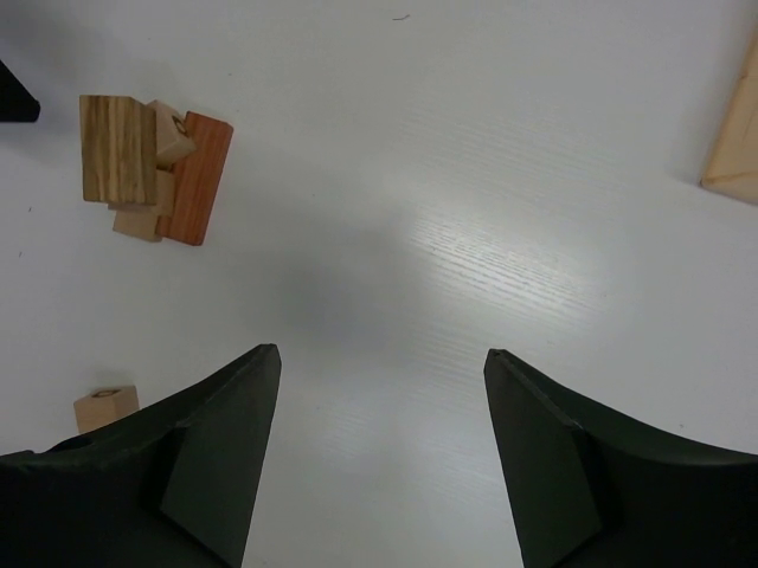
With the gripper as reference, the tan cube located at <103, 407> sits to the left.
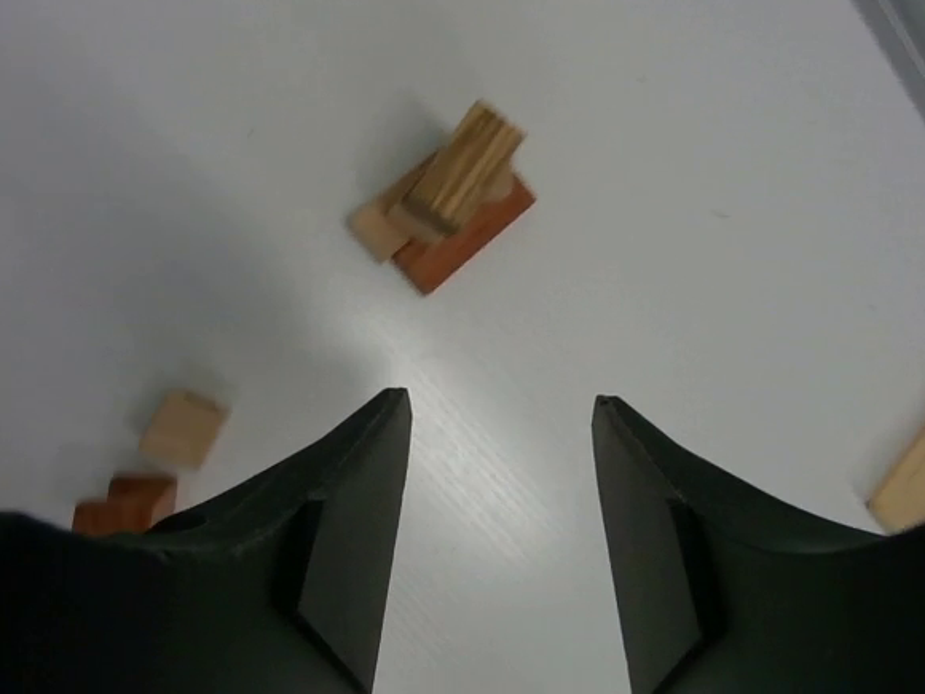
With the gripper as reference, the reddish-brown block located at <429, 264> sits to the left.
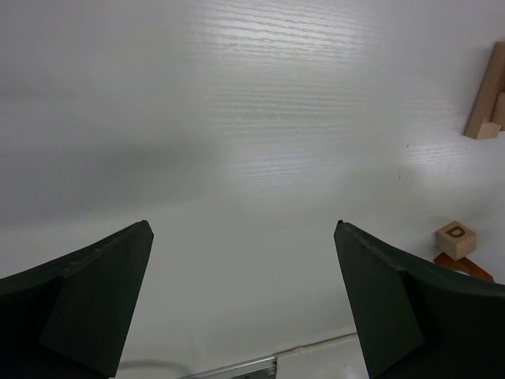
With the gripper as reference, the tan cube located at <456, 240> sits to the right.
